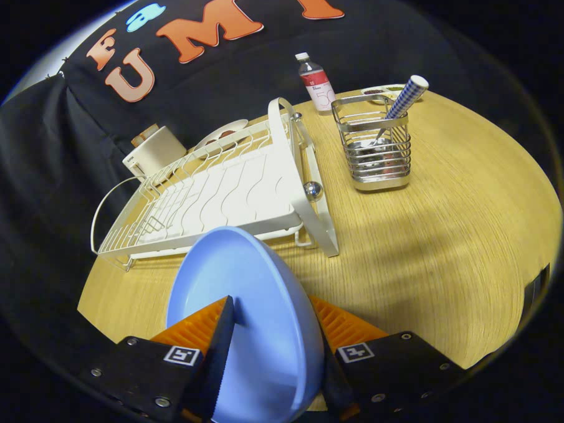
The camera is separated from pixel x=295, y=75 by 547 millimeters.
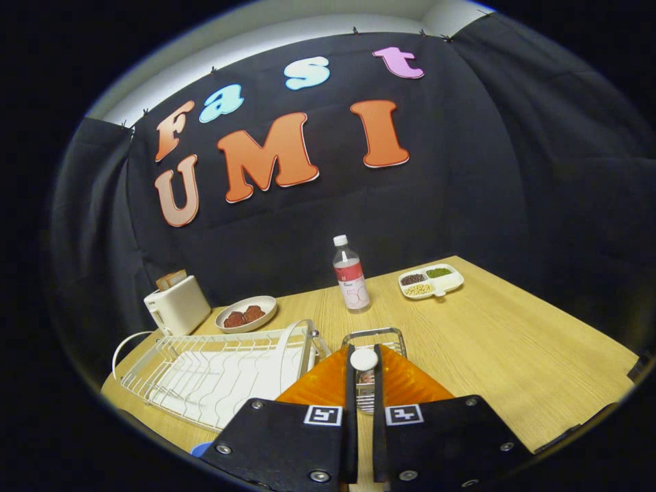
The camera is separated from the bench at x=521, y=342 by 202 millimeters.
